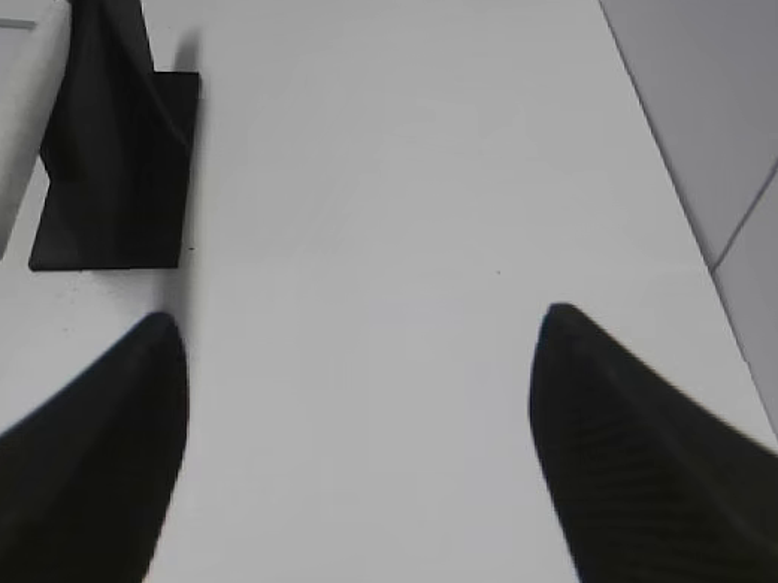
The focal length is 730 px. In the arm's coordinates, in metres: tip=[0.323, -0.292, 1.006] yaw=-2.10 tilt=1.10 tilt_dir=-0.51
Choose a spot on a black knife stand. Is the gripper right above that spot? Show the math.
Black knife stand: at (117, 198)
Spot straight below the gripper: below the picture
Gap right in the picture ≈ -0.133 m
Gap up in the picture ≈ 0.200 m
Picture right, in the arm's axes = (cos(yaw), sin(yaw)) = (cos(-2.10), sin(-2.10)) = (-0.505, -0.863)
Picture up, in the arm's axes = (-sin(yaw), cos(yaw)) = (0.863, -0.505)
Move = gap right × picture right + gap up × picture up = -0.133 × (-0.505, -0.863) + 0.200 × (0.863, -0.505) = (0.240, 0.014) m
Goal = tip + move = (0.323, -0.292) + (0.240, 0.014) = (0.563, -0.278) m
Distance to move = √(0.240² + 0.014²) = 0.240 m
Lined up (within 0.02 m)? 0.240 ≥ 0.02, so no
